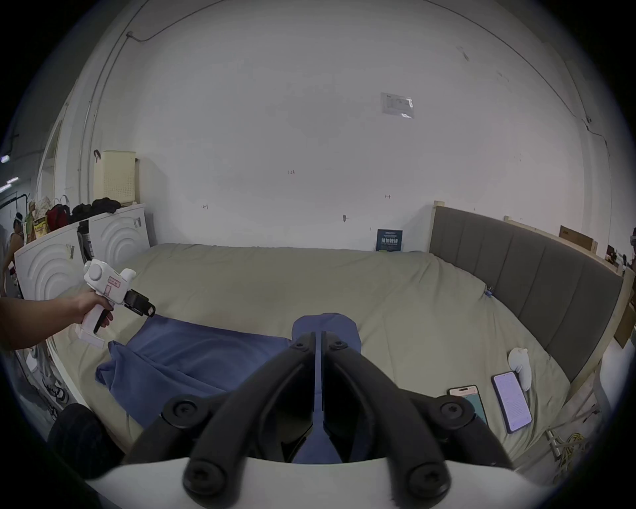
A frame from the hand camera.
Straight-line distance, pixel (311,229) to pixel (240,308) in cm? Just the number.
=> 77.8
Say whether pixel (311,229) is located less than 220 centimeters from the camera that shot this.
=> yes
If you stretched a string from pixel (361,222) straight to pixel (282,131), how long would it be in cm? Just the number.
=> 77.8
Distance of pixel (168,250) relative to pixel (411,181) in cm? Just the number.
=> 171.0
